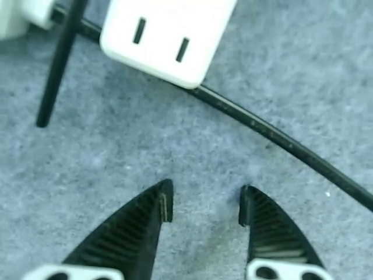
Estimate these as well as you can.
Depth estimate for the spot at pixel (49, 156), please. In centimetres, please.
11.4 cm
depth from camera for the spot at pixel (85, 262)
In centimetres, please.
7.7 cm
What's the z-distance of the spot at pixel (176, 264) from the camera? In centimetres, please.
14.3 cm
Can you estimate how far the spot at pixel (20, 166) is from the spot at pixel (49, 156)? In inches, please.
0.6 in
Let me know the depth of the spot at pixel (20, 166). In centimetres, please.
11.6 cm
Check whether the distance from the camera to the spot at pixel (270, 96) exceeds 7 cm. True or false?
True
